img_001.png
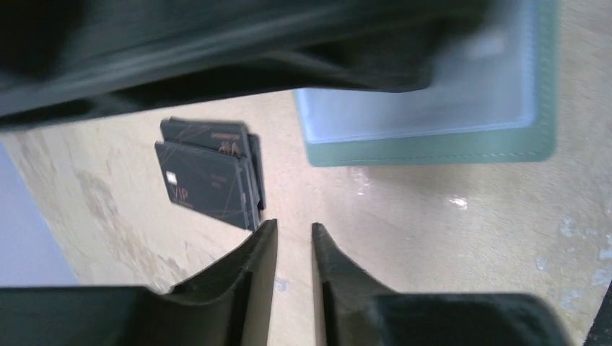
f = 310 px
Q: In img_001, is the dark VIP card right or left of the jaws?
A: left
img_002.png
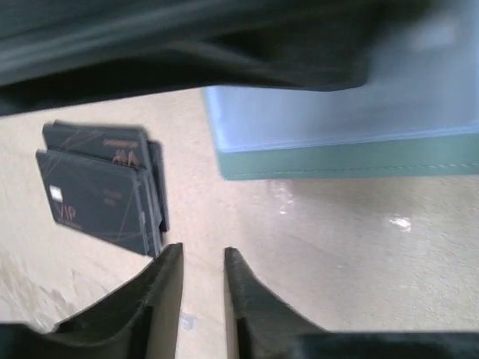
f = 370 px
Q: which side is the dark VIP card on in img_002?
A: left
